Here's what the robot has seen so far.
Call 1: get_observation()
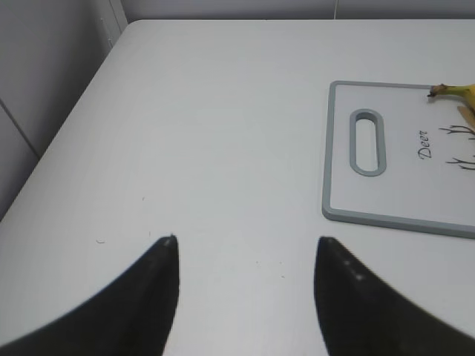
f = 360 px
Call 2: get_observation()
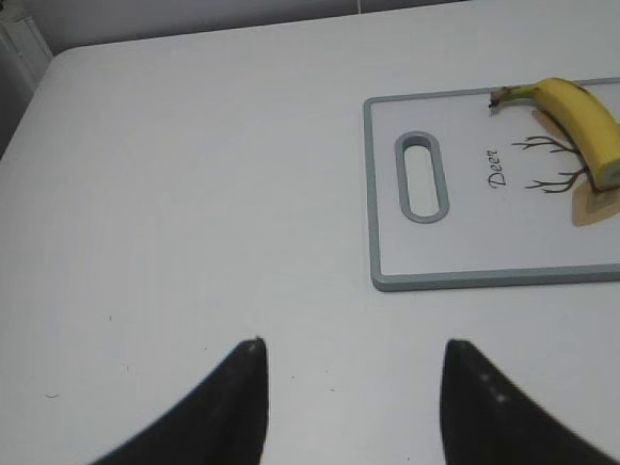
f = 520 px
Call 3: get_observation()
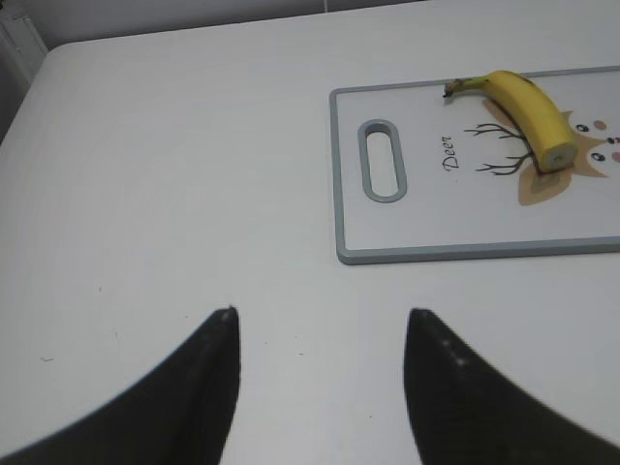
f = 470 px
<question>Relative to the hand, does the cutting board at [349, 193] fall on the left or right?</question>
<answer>Right.</answer>
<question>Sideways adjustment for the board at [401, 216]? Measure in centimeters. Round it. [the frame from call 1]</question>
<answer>Right 16 cm.</answer>
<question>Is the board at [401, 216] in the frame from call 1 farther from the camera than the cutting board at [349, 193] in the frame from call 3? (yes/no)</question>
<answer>No.</answer>
